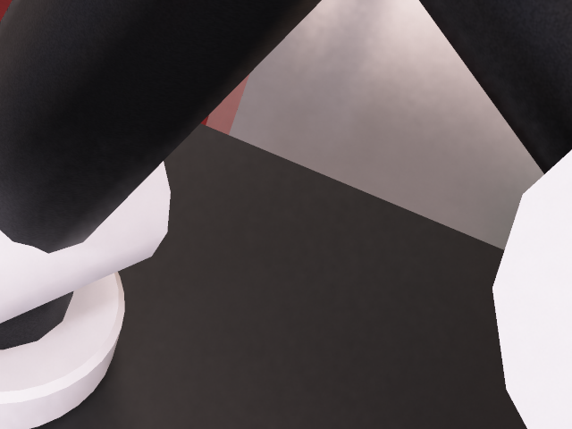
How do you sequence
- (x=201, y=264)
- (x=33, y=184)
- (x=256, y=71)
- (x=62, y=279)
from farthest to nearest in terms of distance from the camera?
(x=256, y=71) > (x=201, y=264) > (x=62, y=279) > (x=33, y=184)

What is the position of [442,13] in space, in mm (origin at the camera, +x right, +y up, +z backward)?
(35, 44, -217)

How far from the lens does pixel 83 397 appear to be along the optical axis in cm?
50.7

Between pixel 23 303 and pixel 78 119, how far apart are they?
0.446 feet

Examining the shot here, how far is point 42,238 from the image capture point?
0.410 m

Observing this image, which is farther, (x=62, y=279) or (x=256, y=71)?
(x=256, y=71)

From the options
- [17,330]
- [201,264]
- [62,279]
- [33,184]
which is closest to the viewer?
[33,184]

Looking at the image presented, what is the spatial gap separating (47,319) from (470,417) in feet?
0.850

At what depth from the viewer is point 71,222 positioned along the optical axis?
398mm

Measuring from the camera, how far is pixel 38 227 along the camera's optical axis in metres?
0.400

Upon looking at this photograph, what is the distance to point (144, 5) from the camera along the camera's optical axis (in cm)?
28.1

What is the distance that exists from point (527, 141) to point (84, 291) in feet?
1.143

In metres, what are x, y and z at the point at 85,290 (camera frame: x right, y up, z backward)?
(-0.107, -0.040, -0.522)

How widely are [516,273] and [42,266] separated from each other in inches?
10.85

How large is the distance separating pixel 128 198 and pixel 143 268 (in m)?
0.148

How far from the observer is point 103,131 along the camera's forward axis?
13.12 inches

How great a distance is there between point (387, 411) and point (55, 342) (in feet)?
0.648

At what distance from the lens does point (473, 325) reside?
642 millimetres

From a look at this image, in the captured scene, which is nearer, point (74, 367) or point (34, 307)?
point (34, 307)

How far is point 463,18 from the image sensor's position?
0.207m

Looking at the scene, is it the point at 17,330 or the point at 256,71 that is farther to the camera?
the point at 256,71

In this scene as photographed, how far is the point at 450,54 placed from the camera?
2235 millimetres

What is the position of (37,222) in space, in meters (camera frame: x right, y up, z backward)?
(-0.100, -0.003, -0.395)
